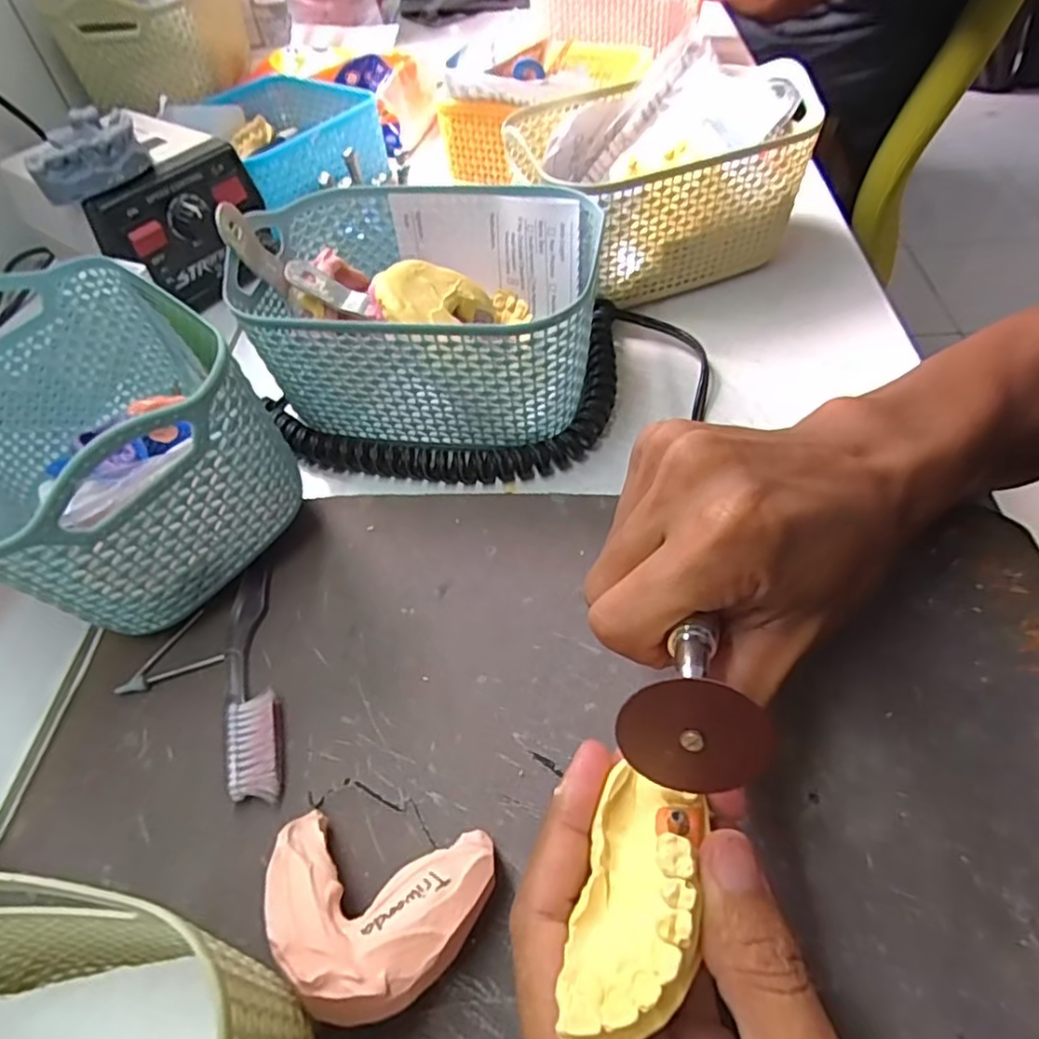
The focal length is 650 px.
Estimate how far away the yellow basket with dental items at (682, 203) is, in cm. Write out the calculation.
Endpoints: (514, 182), (823, 107)
True size ≈ 19.8 cm
Size in the image = sqrt((823 - 514)^2 + (182 - 107)^2) = 318 px
Depth = focal length * true size / size in the image = 650 * 19.8 / 318 = 40.5 cm
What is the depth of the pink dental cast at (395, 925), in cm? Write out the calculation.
Endpoints: (264, 889), (493, 889)
True size ≈ 6.8 cm
Size in the image = 493 - 264 = 229 px
Depth = focal length * true size / size in the image = 650 * 6.8 / 229 = 19.3 cm
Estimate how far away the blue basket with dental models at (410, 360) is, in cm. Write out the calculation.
Endpoints: (225, 303), (595, 303)
True size ≈ 18.9 cm
Size in the image = 595 - 225 = 370 px
Depth = focal length * true size / size in the image = 650 * 18.9 / 370 = 33.2 cm
